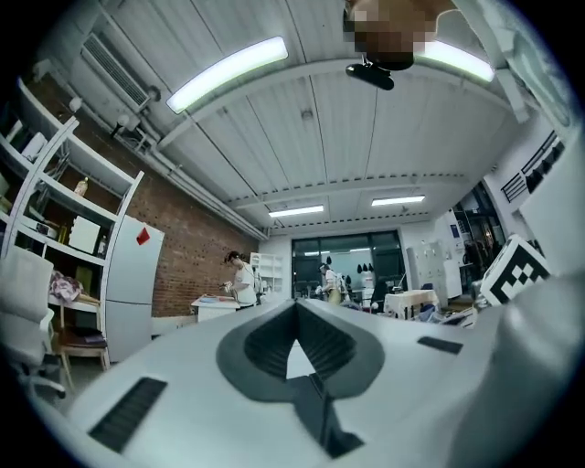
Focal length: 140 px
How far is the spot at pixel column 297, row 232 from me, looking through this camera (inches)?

roughly 172.5 inches

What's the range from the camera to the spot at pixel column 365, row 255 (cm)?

roughly 393.5 centimetres

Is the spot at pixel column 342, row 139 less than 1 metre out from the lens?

no

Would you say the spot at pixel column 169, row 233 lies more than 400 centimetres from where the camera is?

no

